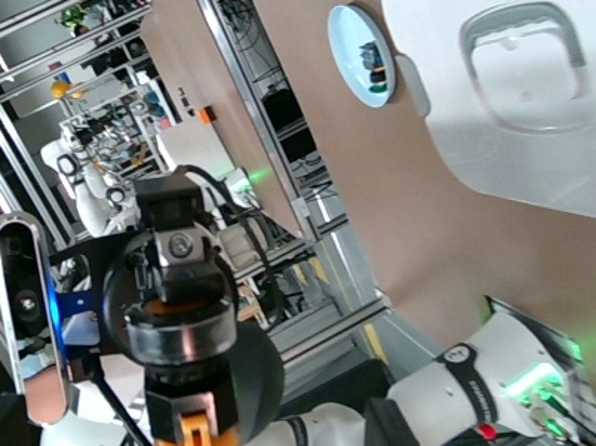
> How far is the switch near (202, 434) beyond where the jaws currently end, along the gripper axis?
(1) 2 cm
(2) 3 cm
2
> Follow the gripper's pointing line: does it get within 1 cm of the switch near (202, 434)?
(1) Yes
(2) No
2
